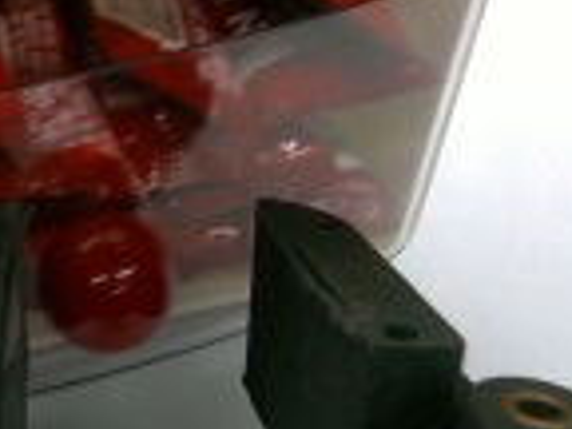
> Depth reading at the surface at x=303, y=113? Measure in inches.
4.2 inches, roughly.
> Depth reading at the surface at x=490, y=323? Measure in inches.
7.2 inches, roughly.
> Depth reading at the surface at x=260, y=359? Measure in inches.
3.9 inches, roughly.
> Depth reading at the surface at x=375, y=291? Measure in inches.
3.4 inches, roughly.
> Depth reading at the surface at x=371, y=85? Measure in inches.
4.8 inches, roughly.
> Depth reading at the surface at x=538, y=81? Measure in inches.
9.6 inches, roughly.
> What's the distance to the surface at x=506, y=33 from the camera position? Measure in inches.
It's roughly 10.2 inches from the lens.
